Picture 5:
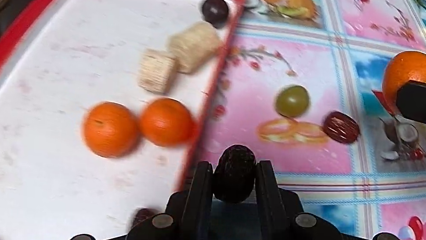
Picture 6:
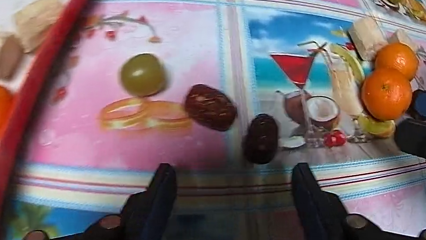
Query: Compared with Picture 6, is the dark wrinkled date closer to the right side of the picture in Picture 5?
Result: yes
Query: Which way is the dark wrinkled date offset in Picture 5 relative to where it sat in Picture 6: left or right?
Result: right
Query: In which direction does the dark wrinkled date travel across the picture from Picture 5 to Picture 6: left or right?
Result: left
